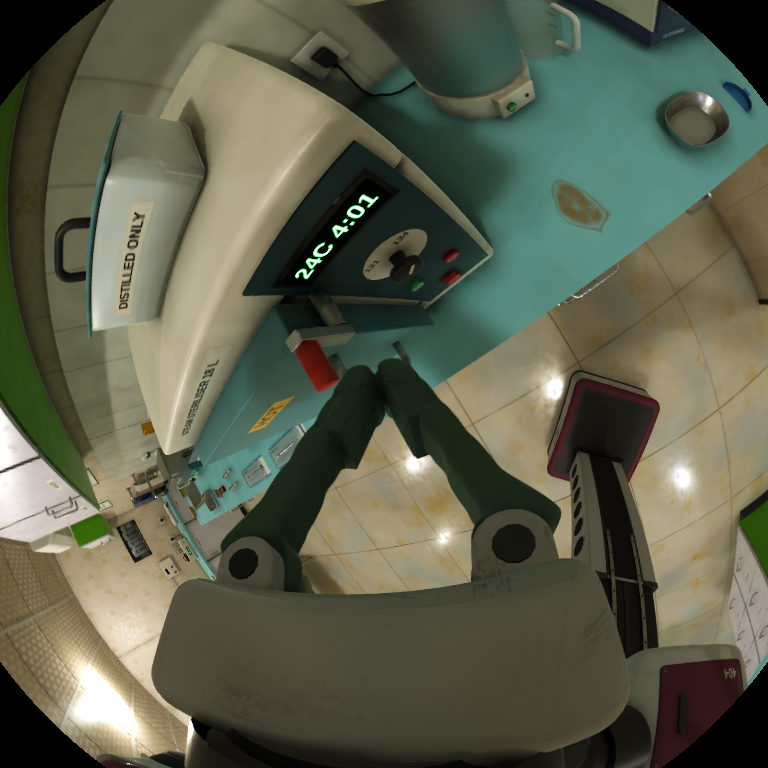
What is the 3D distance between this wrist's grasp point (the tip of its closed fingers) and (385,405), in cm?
1.2

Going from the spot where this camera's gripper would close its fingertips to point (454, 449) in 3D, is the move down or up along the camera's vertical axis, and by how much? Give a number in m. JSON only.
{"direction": "down", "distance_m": 0.017}

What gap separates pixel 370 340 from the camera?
28.4 centimetres

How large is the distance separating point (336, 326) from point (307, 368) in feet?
0.142

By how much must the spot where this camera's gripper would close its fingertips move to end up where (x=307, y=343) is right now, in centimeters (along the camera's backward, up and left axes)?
(-2.6, 2.5, 4.3)

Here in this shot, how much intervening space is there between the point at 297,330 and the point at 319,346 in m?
0.016

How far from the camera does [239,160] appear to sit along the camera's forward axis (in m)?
0.108

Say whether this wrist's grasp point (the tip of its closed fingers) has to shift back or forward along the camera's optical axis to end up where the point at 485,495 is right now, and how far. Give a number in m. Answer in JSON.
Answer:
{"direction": "back", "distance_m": 0.073}

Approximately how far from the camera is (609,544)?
449mm

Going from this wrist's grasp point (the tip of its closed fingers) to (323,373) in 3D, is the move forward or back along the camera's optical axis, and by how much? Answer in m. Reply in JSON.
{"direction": "forward", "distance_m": 0.024}

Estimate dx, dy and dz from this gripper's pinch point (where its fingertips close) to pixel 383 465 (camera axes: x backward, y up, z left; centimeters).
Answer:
(-160.5, -50.9, 0.2)

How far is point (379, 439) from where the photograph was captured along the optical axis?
67.27 inches

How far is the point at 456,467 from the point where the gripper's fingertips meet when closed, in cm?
6.8

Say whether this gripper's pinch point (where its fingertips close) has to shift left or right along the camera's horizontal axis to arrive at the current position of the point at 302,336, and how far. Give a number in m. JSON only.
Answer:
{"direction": "left", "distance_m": 0.046}

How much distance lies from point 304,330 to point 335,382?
37 mm

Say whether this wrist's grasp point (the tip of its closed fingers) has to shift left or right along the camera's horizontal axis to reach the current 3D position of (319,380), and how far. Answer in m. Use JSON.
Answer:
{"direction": "left", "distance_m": 0.035}

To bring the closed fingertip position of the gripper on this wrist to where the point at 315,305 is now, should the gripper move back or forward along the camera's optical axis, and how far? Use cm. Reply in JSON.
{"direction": "forward", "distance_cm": 6.7}

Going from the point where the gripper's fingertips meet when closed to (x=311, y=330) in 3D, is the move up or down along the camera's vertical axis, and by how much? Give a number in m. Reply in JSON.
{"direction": "up", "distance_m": 0.034}

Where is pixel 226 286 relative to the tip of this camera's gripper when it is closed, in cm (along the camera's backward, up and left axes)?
(-0.5, 5.7, 8.9)

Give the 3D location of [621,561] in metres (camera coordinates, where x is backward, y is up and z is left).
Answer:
(-0.396, -0.402, -0.538)
